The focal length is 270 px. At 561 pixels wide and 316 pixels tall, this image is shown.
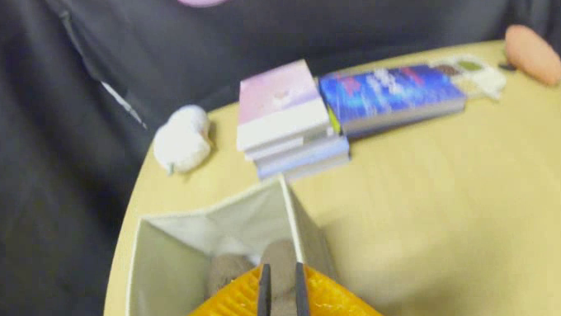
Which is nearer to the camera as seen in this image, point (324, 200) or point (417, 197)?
point (417, 197)

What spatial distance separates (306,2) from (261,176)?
1.746ft

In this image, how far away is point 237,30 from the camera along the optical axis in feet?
2.21

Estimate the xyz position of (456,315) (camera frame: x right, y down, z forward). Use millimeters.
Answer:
(212, 217, 221)

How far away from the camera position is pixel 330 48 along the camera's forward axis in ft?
2.35

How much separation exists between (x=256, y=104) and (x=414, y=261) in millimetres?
410

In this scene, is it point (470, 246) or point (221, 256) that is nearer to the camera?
point (470, 246)

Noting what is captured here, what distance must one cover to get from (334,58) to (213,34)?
362 mm

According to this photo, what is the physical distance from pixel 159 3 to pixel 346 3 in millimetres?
507

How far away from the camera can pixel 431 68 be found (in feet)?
1.65

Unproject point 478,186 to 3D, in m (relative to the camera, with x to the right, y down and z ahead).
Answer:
(0.295, 0.046, 0.324)

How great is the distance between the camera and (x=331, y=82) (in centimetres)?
52.8

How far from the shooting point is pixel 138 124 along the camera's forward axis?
87.5 centimetres

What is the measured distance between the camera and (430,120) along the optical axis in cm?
44.3

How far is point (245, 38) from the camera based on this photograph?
0.69m

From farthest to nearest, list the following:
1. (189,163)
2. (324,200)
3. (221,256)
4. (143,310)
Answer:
(189,163) → (324,200) → (221,256) → (143,310)

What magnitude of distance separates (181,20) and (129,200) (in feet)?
2.13

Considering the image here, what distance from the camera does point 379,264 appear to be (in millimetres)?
313

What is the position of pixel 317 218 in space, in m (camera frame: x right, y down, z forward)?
(0.056, 0.105, 0.401)

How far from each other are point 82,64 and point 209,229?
79.1 cm

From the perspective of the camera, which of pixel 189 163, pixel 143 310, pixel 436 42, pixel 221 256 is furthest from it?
pixel 436 42

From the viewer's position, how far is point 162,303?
250mm

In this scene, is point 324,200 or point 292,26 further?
point 292,26
